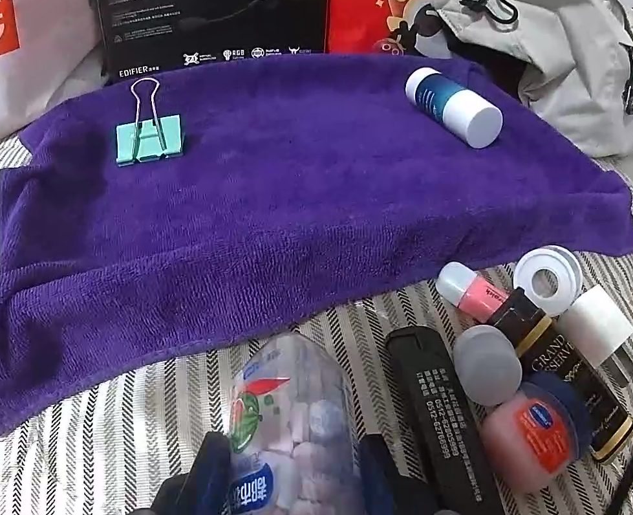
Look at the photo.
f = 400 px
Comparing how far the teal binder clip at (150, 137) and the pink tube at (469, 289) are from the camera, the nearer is the pink tube.
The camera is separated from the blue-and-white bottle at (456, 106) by 0.252 meters.
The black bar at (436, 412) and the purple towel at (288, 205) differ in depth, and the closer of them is the black bar.
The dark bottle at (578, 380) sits 0.122 meters from the camera.
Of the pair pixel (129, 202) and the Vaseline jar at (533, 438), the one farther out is pixel (129, 202).
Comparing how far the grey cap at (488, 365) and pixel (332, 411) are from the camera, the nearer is pixel (332, 411).
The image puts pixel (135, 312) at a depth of 0.123 meters.
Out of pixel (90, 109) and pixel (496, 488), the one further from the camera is pixel (90, 109).
